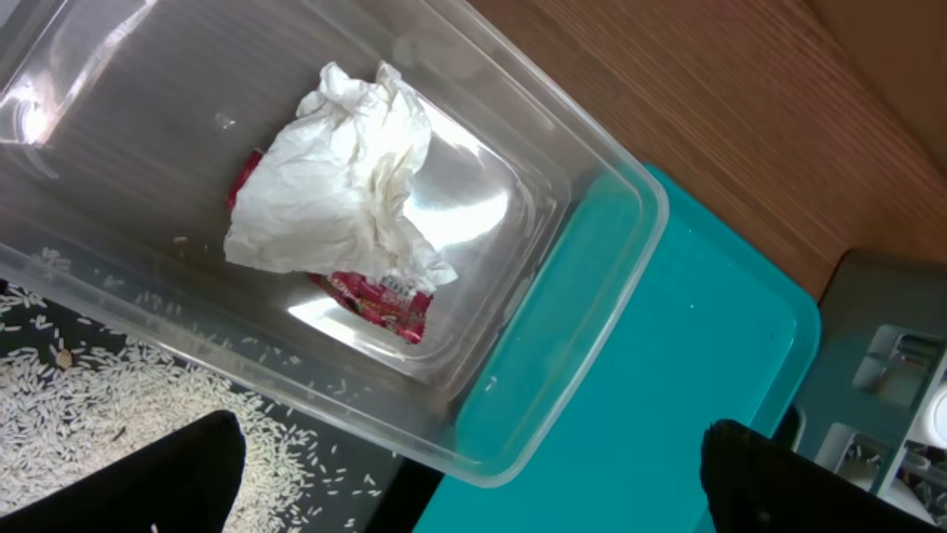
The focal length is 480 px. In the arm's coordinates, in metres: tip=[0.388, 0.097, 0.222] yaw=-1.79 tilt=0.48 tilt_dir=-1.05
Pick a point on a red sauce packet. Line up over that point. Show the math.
Red sauce packet: at (392, 305)
Spot straight below the gripper: (356, 285)
Gap right in the picture ≈ 0.021 m
Gap up in the picture ≈ -0.014 m
Picture right, in the arm's axes = (cos(yaw), sin(yaw)) = (cos(-1.79), sin(-1.79)) = (-0.217, -0.976)
Picture up, in the arm's axes = (-sin(yaw), cos(yaw)) = (0.976, -0.217)
Move = gap right · picture right + gap up · picture up = 0.021 · (-0.217, -0.976) + (-0.014) · (0.976, -0.217) = (-0.018, -0.017) m
Target = tip + move = (0.388, 0.097) + (-0.018, -0.017) = (0.370, 0.080) m
Distance to move = √((-0.018)² + (-0.017)²) = 0.025 m
Lined up already (within 0.02 m)? 0.025 ≥ 0.02, so no
